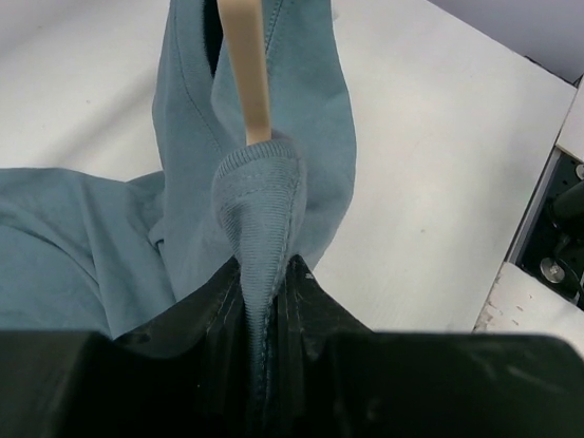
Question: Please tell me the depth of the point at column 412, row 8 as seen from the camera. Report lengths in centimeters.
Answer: approximately 63.4 cm

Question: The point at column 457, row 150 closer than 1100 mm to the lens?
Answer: yes

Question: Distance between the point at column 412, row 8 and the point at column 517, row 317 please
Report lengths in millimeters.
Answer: approximately 473 mm

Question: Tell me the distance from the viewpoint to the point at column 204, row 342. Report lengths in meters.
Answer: approximately 0.070 m

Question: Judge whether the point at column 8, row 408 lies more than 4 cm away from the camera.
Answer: no

